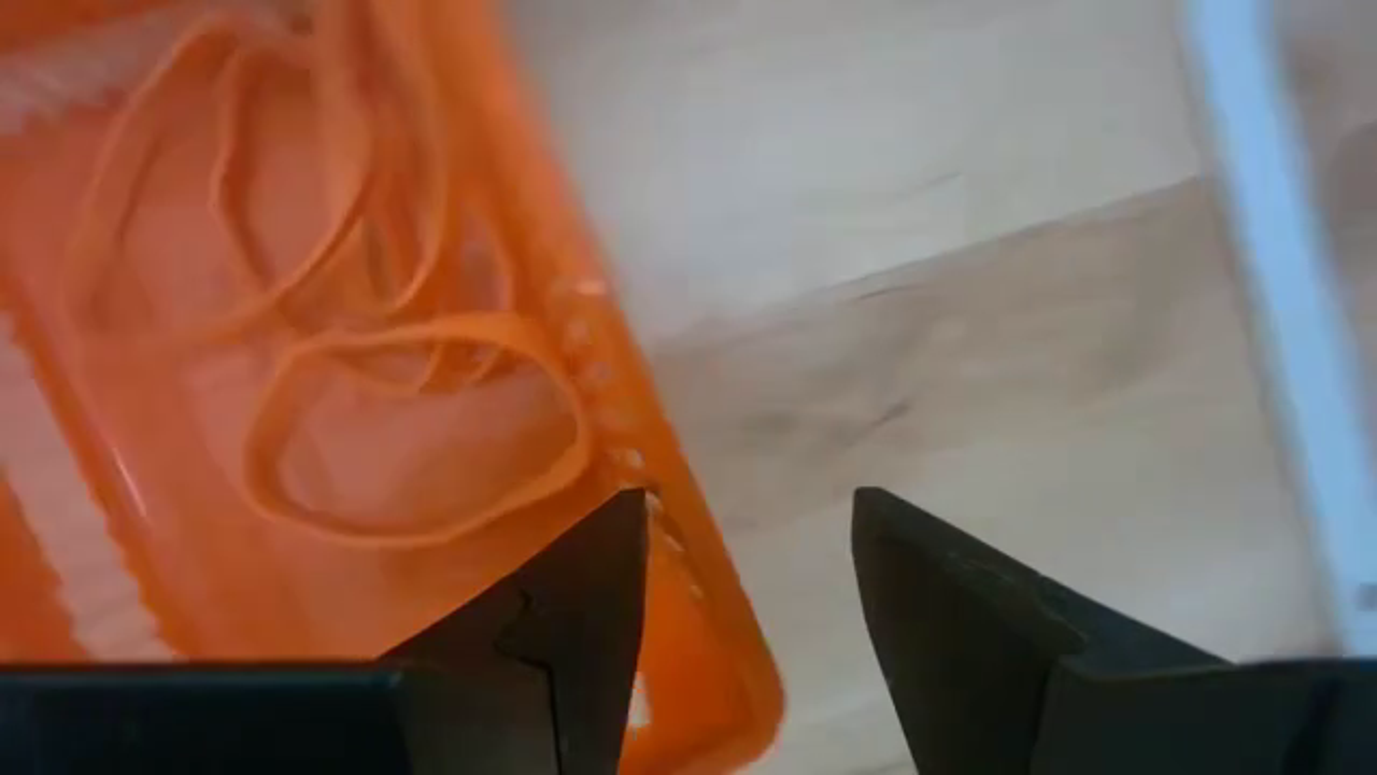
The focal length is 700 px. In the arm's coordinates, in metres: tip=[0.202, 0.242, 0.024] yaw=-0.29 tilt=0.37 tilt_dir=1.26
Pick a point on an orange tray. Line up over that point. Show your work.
Orange tray: pixel (670, 537)
Spot straight below the gripper: (741, 490)
Error right in the picture: about -0.015 m
Error up in the picture: about -0.010 m
Picture right, in the arm's axes = (cos(yaw), sin(yaw)) = (cos(-0.29), sin(-0.29)) = (0.958, -0.286)
Picture up, in the arm's axes = (-sin(yaw), cos(yaw)) = (0.286, 0.958)
Move = error right * picture right + error up * picture up = -0.015 * (0.958, -0.286) + (-0.010) * (0.286, 0.958) = (-0.017, -0.005) m
New position = tip + move = (0.202, 0.242) + (-0.017, -0.005) = (0.185, 0.237) m
Distance to move = sqrt((-0.017)^2 + (-0.005)^2) = 0.018 m
Lined up before the move (within 0.02 m)? 0.018 < 0.02, so yes
